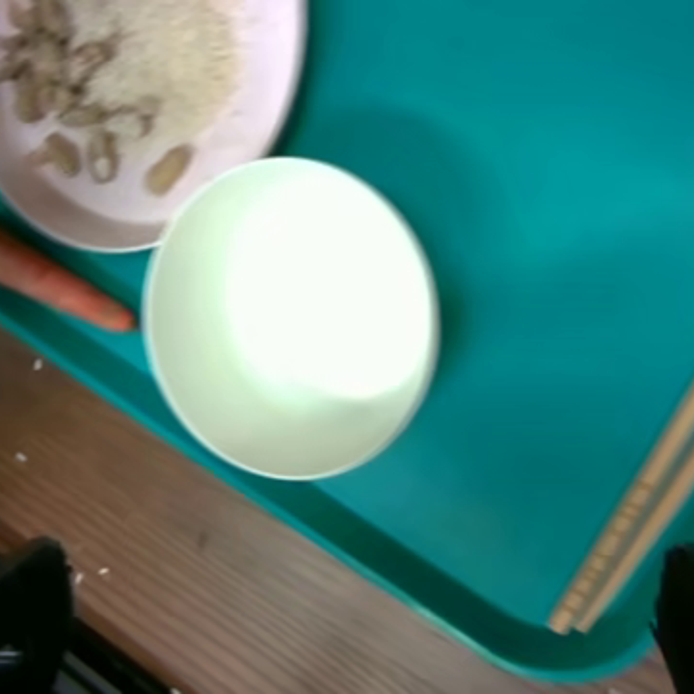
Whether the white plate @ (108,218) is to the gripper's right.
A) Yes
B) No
B
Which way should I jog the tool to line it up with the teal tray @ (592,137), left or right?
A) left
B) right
B
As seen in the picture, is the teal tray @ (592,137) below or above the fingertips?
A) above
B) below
A
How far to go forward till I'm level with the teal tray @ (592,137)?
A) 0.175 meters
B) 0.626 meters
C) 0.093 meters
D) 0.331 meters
A
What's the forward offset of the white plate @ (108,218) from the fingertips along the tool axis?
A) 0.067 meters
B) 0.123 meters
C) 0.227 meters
C
